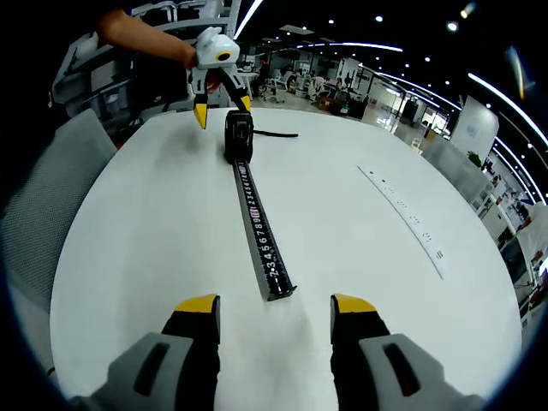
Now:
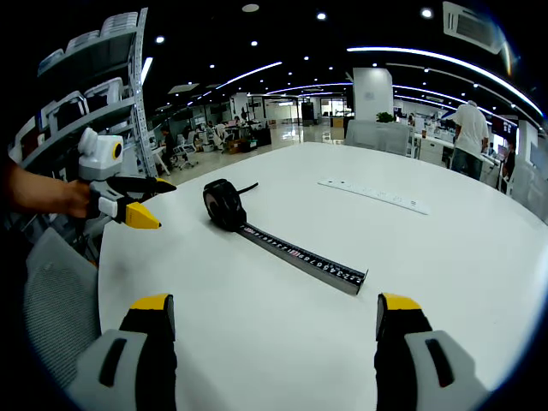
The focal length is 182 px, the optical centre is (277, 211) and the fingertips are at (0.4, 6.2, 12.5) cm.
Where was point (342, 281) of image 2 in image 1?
[264, 274]
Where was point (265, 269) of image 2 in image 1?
[220, 211]
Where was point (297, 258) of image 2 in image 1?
[250, 220]
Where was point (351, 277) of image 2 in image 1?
[277, 278]
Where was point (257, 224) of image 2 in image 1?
[257, 169]
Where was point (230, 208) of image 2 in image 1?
[235, 139]
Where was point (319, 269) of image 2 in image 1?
[258, 245]
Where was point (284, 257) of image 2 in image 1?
[244, 211]
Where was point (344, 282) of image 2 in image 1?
[264, 278]
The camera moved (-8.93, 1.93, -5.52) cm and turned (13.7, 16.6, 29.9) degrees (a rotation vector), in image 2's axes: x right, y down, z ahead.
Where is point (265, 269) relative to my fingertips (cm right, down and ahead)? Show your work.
In image 1: (220, 211)
Lens distortion: small
Corrected for the turn = (220, 211) rotated by (-13.7, -16.6, -29.9) degrees = (174, 307)
Disparity in x = 174 - 265 = -91 px
Pixels from centre = 174 - 277 = -103 px
Depth = (focal length · move right - pixels from centre · move ahead) / disparity = (182 · (-8.93) - (-103) · (-5.52)) / (-91) = (-1625.26 - 568.56) / (-91) = -2193.82 / (-91) = 24.1 cm
Right of the camera ≈ -1.6 cm
Down from the camera ≈ 8.0 cm
From the fingertips = (right, down, depth) - fingertips = (-1.6, 8.0, 24.1) - (0.4, 6.2, 12.5) = (-2.0, 1.8, 11.6) cm
Between the fingers? no
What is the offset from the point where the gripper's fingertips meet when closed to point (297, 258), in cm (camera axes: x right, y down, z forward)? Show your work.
In image 1: (250, 220)
Lens distortion: small
Corrected for the turn = (250, 220) rotated by (-13.7, -16.6, -29.9) degrees = (213, 295)
Disparity in x = 213 - 297 = -84 px
Pixels from centre = 213 - 277 = -64 px
Depth = (focal length · move right - pixels from centre · move ahead) / disparity = (182 · (-8.93) - (-64) · (-5.52)) / (-84) = (-1625.26 - 353.28) / (-84) = -1978.54 / (-84) = 23.6 cm
Right of the camera ≈ 2.7 cm
Down from the camera ≈ 6.3 cm
From the fingertips = (right, down, depth) - fingertips = (2.7, 6.3, 23.6) - (0.4, 6.2, 12.5) = (2.3, 0.1, 11.1) cm
Between the fingers? no
